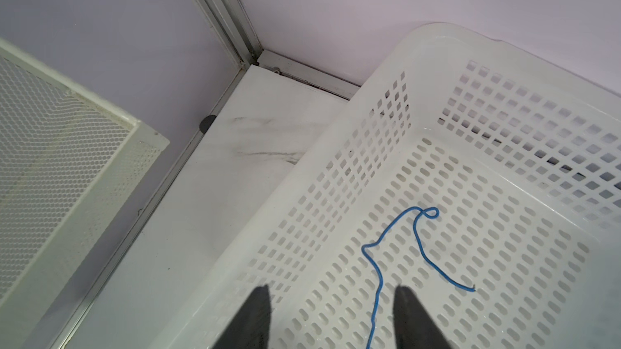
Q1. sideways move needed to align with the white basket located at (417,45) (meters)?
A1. For the white basket located at (417,45): 0.069 meters to the right.

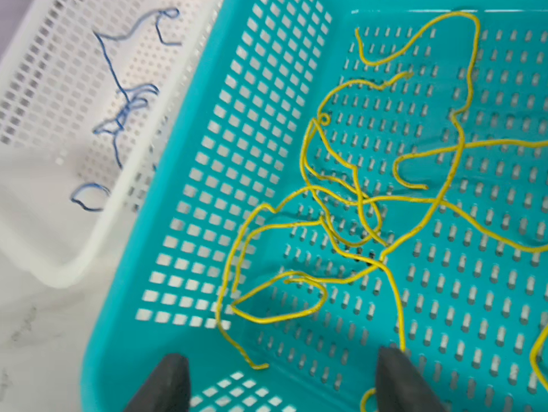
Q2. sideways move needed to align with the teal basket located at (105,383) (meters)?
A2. For the teal basket located at (105,383): 0.093 meters to the left.

